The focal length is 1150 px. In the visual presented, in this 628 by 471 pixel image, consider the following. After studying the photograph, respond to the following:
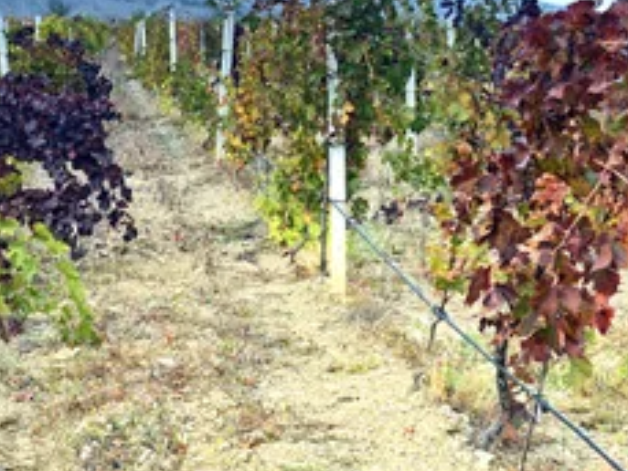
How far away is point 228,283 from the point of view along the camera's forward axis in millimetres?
8671

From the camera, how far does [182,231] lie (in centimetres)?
1064

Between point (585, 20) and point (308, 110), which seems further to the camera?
point (308, 110)

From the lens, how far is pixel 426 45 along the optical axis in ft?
32.9

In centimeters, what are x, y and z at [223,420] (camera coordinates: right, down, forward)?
(-44, 88, 560)

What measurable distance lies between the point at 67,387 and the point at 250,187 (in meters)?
6.65

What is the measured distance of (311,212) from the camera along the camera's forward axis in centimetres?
917

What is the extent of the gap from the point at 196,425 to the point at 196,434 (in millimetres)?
106

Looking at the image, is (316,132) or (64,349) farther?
(316,132)

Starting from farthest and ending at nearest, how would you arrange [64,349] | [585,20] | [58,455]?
[64,349]
[58,455]
[585,20]

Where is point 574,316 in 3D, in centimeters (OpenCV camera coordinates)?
(98, 30, 463)

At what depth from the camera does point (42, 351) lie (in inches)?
273

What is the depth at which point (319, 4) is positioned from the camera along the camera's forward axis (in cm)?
954

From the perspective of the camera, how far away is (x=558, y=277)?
457 cm

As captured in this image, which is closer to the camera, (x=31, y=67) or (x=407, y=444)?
(x=407, y=444)

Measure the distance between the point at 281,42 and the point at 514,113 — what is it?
5044mm

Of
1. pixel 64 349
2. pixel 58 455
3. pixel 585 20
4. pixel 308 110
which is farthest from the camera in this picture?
pixel 308 110

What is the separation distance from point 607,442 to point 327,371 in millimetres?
1607

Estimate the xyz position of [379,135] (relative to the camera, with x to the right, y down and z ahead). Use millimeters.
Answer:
(543, -842, 9747)

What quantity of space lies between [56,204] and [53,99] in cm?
81

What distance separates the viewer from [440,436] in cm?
549

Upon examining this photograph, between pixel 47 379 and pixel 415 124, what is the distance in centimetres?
443

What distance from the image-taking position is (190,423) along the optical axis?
5.58 meters
